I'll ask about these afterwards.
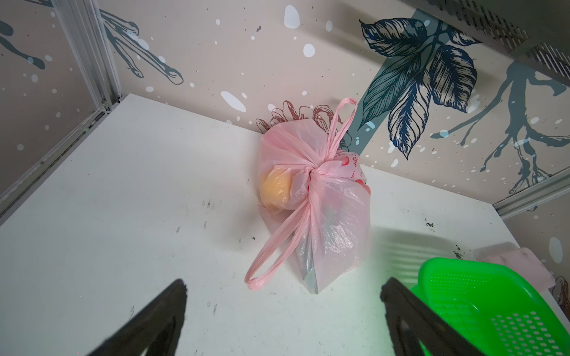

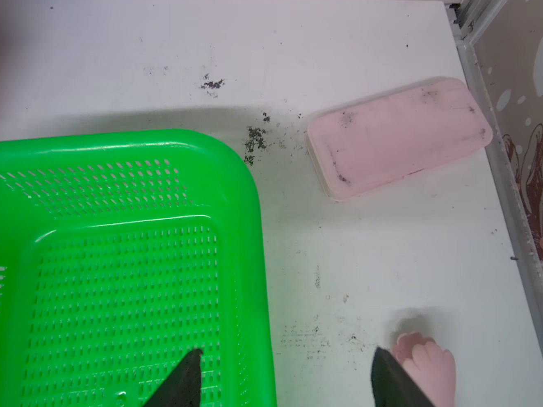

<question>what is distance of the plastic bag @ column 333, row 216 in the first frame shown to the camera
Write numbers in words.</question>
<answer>Thirty centimetres.</answer>
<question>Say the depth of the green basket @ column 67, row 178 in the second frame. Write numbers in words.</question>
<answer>Twenty-four centimetres.</answer>
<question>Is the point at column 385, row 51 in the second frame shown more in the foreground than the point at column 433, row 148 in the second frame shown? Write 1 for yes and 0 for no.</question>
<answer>0</answer>
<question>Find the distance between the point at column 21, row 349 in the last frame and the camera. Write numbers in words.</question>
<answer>Twenty-six centimetres.</answer>
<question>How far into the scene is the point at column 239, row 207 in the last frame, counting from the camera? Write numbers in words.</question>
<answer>Twenty-one centimetres.</answer>
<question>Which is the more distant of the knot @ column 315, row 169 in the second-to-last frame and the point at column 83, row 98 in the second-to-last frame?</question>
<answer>The point at column 83, row 98 in the second-to-last frame.</answer>
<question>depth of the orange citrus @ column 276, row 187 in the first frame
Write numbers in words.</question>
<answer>Thirty-six centimetres.</answer>
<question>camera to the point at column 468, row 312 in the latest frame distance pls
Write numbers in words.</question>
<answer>Twenty-seven centimetres.</answer>
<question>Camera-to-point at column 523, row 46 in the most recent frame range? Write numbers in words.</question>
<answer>Thirty-four centimetres.</answer>
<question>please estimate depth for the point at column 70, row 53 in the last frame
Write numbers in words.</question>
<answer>Thirty-seven centimetres.</answer>
